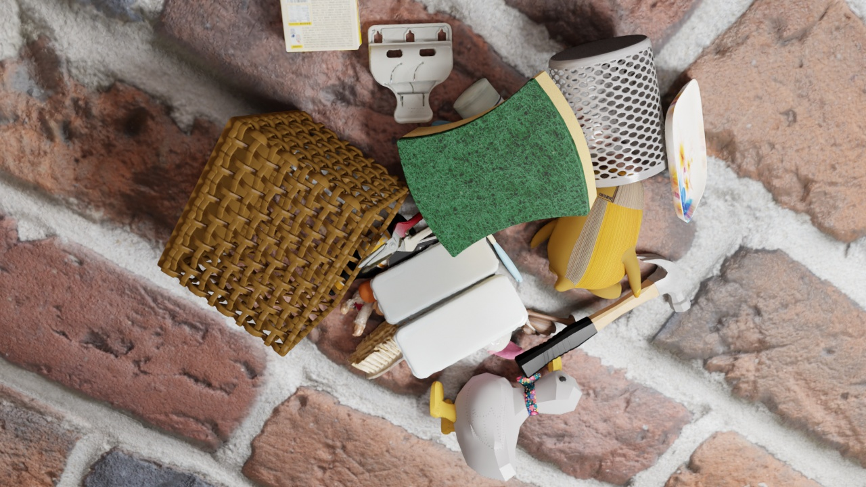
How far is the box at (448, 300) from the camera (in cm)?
99.0
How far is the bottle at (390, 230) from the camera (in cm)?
104.5
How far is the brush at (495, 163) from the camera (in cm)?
89.3
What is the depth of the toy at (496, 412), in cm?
112.0
